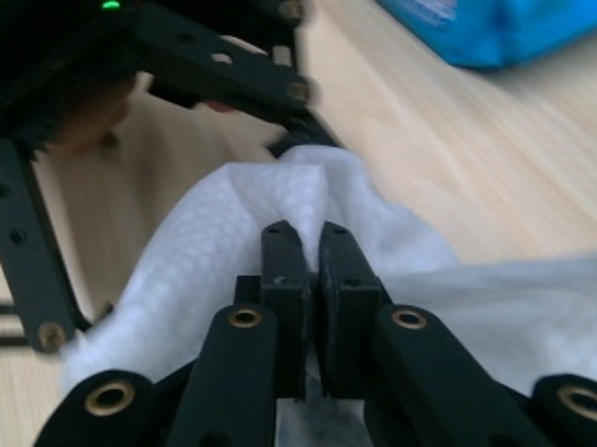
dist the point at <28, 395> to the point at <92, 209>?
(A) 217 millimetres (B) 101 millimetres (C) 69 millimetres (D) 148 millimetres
C
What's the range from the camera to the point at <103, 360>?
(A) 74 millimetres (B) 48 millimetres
A
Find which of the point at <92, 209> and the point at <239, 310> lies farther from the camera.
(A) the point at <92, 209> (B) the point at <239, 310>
A
